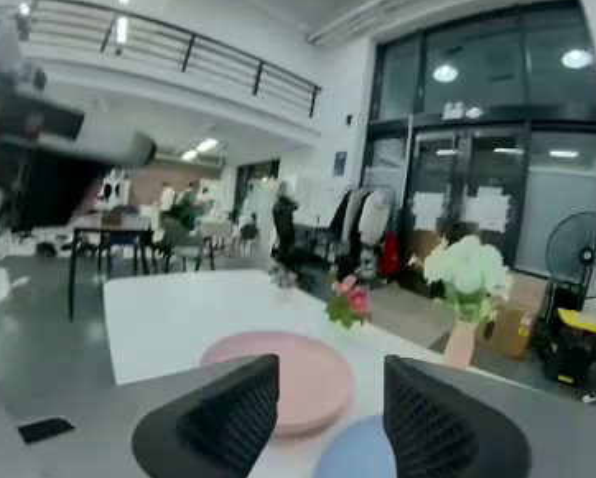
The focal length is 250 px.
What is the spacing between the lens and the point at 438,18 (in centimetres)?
304.7

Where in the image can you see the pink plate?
[307, 388]

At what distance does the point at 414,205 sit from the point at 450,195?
626 mm

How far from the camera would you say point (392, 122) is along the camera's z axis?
4028mm

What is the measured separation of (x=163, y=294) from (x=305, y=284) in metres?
2.95

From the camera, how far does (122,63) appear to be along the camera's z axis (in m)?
2.90

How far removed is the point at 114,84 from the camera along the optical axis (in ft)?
9.93

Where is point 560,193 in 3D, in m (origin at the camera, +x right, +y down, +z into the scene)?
(3.116, -0.549, 2.023)

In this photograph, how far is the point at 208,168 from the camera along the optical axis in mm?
8025

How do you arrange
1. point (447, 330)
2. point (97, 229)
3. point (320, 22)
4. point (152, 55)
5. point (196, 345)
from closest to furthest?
point (196, 345)
point (97, 229)
point (447, 330)
point (152, 55)
point (320, 22)

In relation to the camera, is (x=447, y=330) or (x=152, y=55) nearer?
(x=447, y=330)

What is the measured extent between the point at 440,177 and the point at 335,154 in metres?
2.16

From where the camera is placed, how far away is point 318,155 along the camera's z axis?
17.027 ft

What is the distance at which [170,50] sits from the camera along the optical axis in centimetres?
350.7

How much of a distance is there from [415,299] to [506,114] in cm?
293.9

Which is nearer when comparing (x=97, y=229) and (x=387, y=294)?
(x=97, y=229)

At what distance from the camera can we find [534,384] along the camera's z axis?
1381 mm

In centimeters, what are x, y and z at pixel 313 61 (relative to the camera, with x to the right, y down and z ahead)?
(27.4, -409.3, 506.0)
